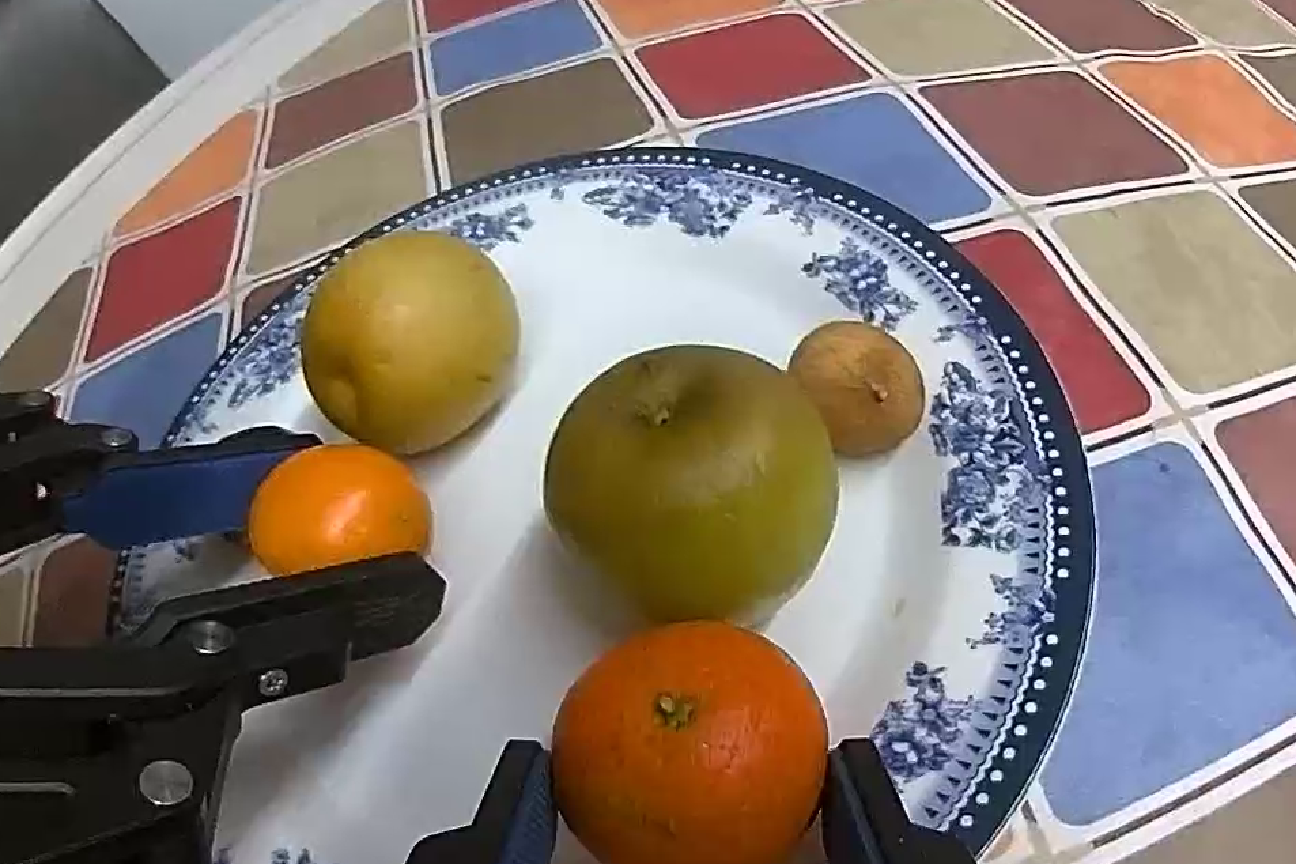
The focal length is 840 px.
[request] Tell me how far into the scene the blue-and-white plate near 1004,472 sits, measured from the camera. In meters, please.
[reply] 0.15
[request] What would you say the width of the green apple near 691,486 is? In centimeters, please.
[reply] 5
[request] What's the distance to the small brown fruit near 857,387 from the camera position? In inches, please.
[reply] 6
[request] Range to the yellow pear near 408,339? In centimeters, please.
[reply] 16
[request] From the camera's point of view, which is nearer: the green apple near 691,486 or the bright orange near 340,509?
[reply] green apple
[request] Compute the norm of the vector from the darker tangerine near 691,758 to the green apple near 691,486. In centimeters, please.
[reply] 4
